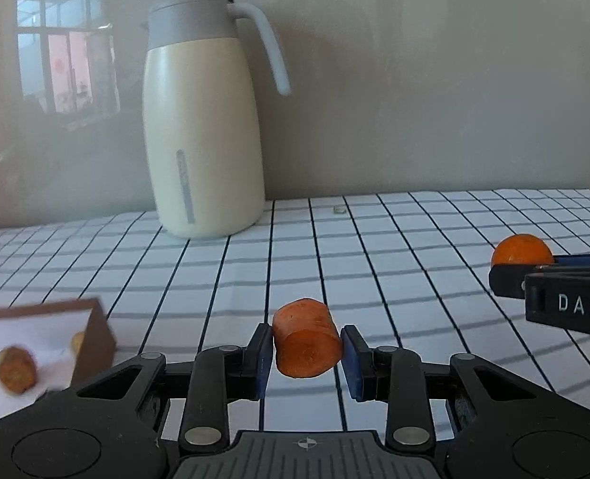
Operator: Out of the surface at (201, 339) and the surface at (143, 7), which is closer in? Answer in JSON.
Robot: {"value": "surface at (201, 339)"}
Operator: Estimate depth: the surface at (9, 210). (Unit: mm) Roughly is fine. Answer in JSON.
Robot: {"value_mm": 498}
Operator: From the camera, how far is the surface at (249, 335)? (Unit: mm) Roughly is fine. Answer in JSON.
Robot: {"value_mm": 260}
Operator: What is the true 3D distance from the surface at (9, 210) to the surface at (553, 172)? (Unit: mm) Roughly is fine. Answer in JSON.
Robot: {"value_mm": 981}
